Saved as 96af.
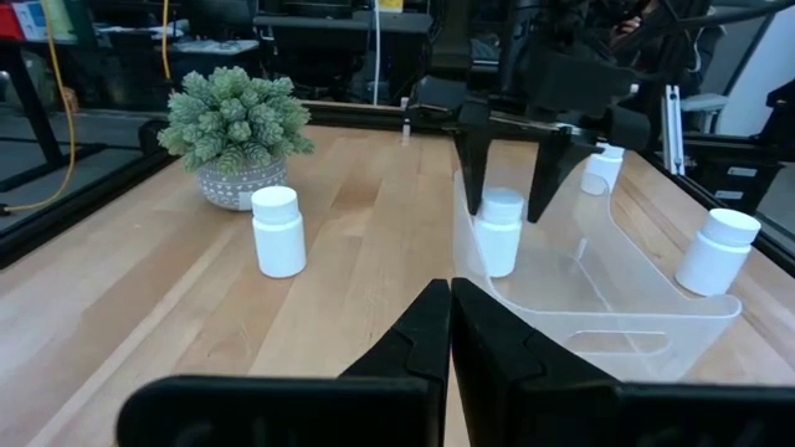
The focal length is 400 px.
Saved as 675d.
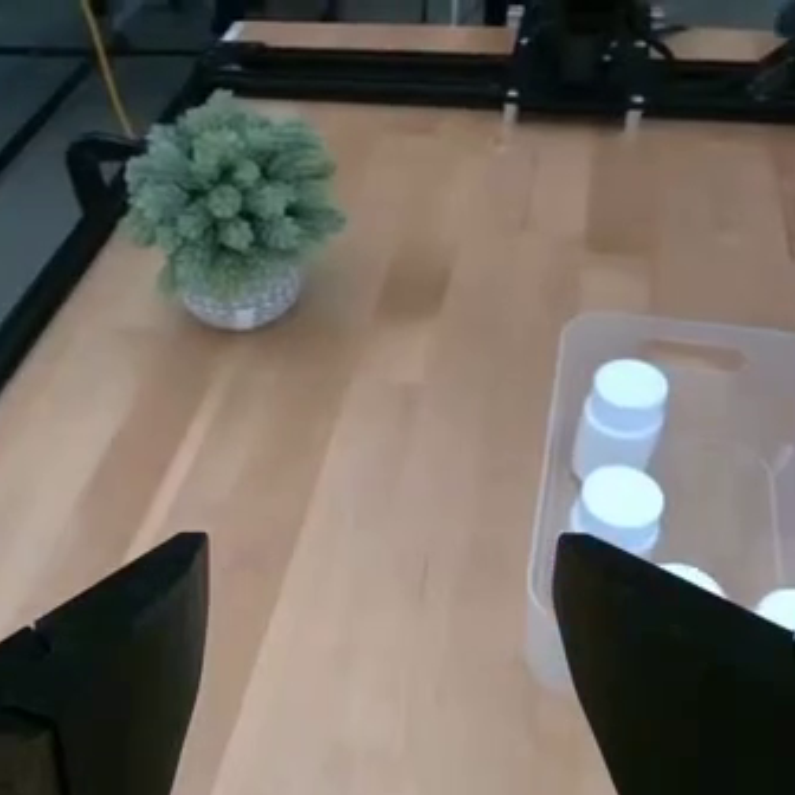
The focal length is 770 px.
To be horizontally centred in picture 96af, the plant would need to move right.
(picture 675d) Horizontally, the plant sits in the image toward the left.
